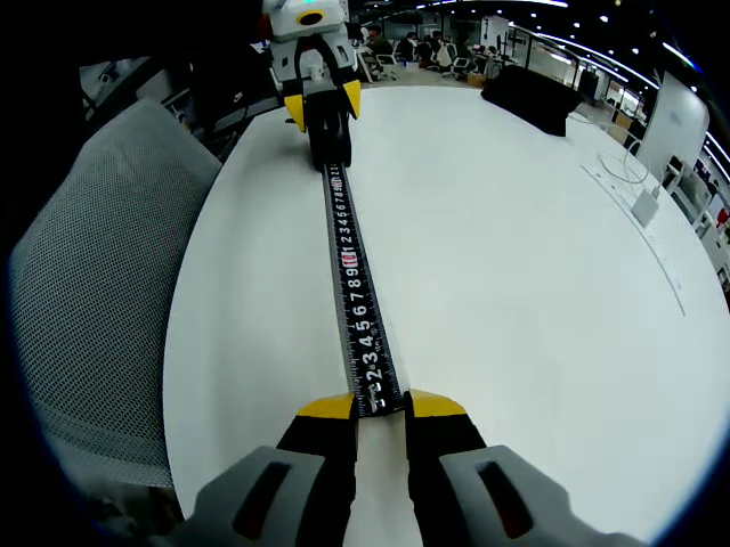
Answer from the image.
[INFO] width of the black tape measure: 24 mm
[INFO] the black tape measure distance to camera: 124 mm
